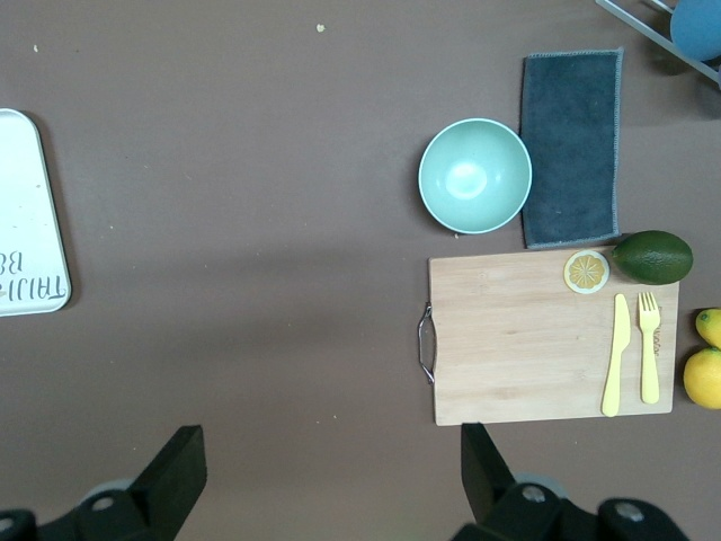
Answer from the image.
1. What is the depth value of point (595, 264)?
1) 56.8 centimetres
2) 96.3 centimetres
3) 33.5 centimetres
1
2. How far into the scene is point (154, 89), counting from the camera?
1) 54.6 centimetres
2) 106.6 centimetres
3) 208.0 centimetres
1
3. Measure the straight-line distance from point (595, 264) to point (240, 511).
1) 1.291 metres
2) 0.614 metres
2
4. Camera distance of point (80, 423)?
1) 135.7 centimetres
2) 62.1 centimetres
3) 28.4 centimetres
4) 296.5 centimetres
2
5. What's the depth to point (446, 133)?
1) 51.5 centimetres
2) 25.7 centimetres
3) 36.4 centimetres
1
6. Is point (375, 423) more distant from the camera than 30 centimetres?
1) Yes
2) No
1
